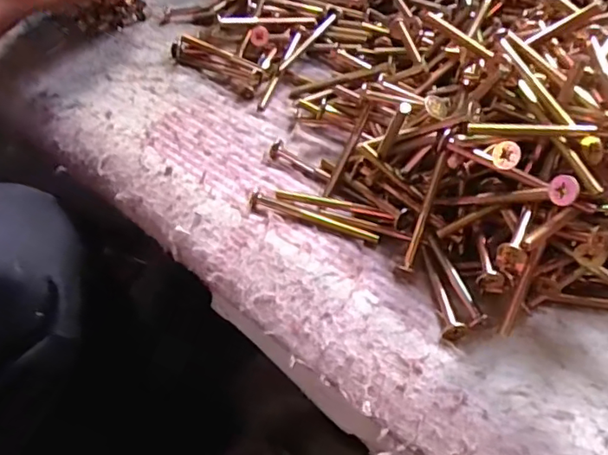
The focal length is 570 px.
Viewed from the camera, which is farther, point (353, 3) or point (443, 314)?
point (353, 3)

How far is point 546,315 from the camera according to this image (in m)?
0.269

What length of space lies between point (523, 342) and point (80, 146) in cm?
27.1

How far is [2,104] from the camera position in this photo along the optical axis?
0.383 meters

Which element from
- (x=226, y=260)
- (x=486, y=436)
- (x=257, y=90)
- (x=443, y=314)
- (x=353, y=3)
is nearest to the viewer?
(x=486, y=436)

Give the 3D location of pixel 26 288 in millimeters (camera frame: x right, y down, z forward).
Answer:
(-150, 33, 311)

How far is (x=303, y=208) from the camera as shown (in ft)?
1.004

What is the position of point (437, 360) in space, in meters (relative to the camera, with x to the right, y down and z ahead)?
(0.059, 0.059, 0.253)

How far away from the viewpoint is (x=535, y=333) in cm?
26.3

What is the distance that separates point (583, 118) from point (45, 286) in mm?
282

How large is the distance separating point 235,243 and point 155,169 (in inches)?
2.77

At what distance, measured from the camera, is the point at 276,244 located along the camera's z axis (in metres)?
0.290

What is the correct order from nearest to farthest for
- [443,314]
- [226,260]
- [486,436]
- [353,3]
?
[486,436] < [443,314] < [226,260] < [353,3]

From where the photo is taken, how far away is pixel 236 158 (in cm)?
33.3

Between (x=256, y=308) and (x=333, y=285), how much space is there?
39mm

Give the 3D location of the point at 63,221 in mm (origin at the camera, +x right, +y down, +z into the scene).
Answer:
(-142, -4, 339)

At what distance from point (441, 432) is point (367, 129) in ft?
0.526

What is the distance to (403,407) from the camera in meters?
0.248

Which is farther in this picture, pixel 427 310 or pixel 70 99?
pixel 70 99

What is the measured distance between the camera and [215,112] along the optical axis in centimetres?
35.9

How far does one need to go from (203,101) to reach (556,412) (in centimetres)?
26.2

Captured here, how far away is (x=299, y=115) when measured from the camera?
1.143 ft
